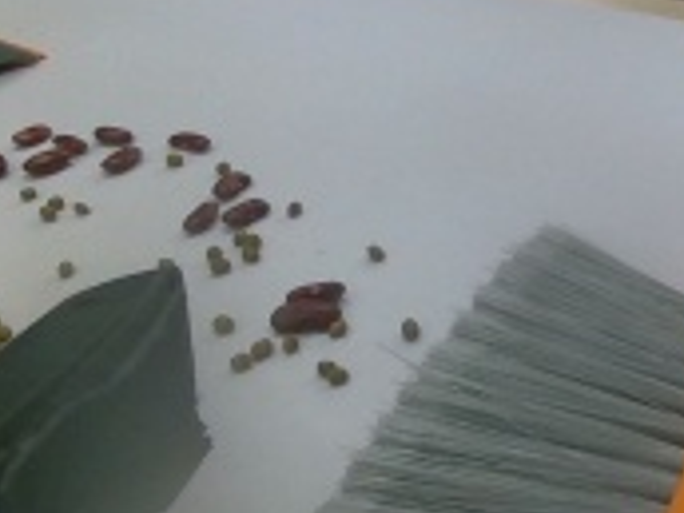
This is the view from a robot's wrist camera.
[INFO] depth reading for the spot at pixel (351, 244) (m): 0.265
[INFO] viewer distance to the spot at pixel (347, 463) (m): 0.189
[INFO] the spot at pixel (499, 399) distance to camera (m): 0.199
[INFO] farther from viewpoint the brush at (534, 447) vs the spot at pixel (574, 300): spot at pixel (574, 300)
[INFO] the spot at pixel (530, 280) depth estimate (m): 0.238
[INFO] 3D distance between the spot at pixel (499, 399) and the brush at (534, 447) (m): 0.017
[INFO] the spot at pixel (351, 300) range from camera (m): 0.239
